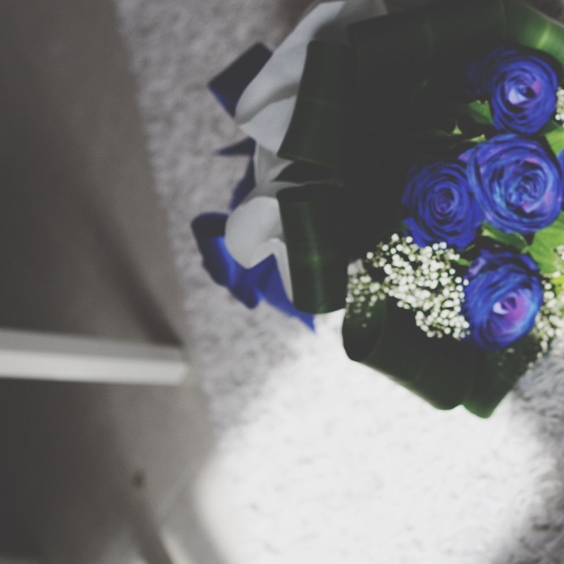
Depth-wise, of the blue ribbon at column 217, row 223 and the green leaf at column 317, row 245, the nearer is the green leaf.
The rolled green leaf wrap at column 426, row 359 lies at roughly 24.4 inches from the camera.
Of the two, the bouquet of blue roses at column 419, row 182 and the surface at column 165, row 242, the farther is the surface at column 165, row 242.
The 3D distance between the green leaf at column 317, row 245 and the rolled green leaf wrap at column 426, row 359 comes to 3.6 inches.
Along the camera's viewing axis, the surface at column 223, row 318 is 34.6 inches out.
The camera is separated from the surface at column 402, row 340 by 24.3 inches.
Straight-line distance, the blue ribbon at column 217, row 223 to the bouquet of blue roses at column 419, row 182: 7.8 inches.
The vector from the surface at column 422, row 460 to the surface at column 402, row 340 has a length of 8.3 inches.
